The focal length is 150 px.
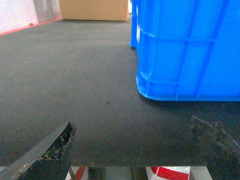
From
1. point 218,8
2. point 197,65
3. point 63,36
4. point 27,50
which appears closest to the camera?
point 218,8

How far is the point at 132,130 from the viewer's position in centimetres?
19.6

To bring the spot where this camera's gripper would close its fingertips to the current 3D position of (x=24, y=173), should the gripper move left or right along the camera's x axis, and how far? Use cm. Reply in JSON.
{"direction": "left", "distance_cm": 4.8}

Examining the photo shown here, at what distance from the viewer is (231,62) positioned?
0.194m

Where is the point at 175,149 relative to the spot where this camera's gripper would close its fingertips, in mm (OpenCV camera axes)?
(55, 45, 86)

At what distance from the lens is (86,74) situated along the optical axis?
0.312 metres

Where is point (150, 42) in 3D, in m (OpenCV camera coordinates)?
(0.034, -0.064, 0.189)

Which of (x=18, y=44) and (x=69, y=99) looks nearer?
(x=69, y=99)

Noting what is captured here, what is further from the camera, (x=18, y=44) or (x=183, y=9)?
(x=18, y=44)

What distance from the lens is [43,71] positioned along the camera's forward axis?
32.8cm

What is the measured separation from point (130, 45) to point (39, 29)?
56.7 cm

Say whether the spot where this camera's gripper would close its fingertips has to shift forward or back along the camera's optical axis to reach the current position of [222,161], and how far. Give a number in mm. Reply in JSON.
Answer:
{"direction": "back", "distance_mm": 22}

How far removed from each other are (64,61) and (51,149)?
339 mm

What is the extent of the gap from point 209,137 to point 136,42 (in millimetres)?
392

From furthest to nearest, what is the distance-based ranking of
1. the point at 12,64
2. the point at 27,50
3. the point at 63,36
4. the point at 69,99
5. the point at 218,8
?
1. the point at 63,36
2. the point at 27,50
3. the point at 12,64
4. the point at 69,99
5. the point at 218,8

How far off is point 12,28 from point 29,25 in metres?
0.139

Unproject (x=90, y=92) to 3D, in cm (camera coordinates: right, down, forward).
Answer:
(-5.5, -0.2, 25.5)

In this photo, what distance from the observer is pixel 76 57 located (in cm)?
40.4

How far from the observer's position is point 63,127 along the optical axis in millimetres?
90

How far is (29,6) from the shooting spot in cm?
85.8

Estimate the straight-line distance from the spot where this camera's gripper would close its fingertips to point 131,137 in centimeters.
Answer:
9.8

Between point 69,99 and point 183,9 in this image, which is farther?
point 69,99

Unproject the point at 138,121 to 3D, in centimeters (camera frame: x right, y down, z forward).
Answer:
(2.1, 3.7, 20.5)

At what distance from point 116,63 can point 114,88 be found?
120 millimetres

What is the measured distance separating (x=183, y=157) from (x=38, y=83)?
0.887ft

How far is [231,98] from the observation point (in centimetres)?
22.6

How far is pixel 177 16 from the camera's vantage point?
0.543 feet
